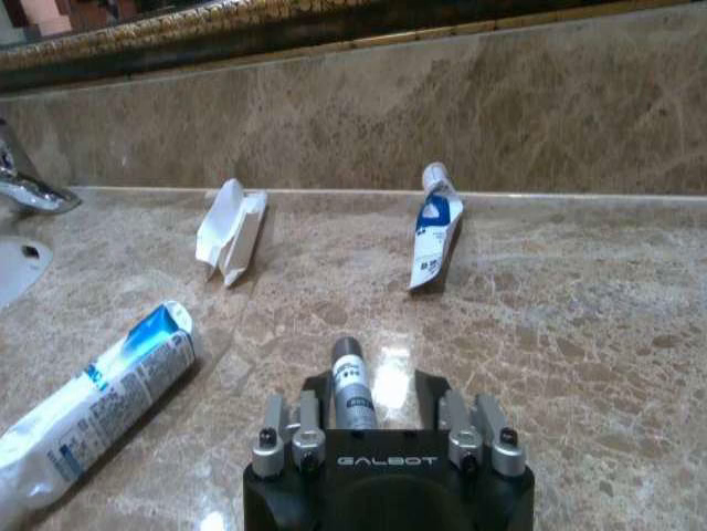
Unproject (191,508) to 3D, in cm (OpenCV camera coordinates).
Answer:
(-8.7, 9.3, 19.0)

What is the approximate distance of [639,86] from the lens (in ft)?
1.033

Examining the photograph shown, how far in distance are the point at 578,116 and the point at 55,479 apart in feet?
1.469

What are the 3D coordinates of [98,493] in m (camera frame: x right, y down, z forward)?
(-0.147, 0.094, 0.204)

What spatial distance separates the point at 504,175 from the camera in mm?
383

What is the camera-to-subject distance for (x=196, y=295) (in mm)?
338

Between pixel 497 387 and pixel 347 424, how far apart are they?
94mm

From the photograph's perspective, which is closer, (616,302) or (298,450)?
(298,450)

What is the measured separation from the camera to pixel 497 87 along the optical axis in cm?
35.4

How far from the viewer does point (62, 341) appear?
0.318 meters

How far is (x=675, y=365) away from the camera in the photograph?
0.210 m

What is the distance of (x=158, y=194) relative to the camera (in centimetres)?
55.8

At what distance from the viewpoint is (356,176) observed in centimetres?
44.4

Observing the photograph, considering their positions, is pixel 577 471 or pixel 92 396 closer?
pixel 577 471

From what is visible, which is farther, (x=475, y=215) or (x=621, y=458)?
(x=475, y=215)

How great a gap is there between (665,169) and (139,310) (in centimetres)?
49.9
